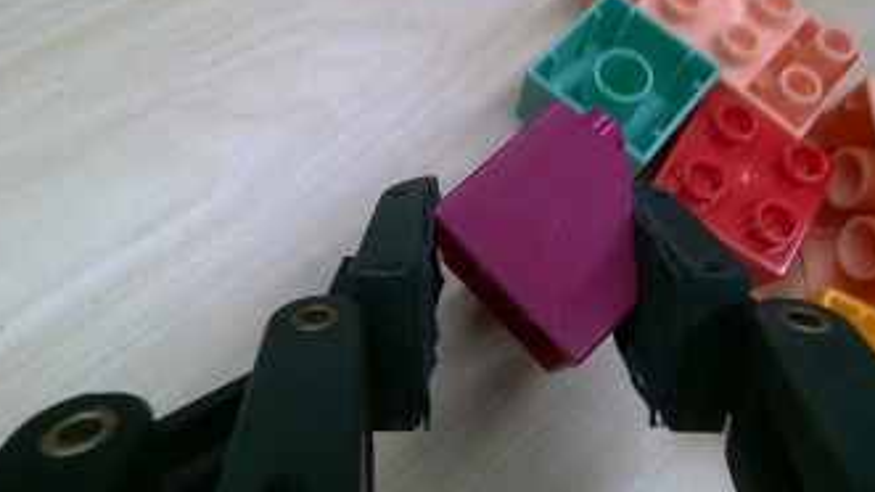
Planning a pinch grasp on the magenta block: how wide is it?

I'd estimate 3.2 centimeters.

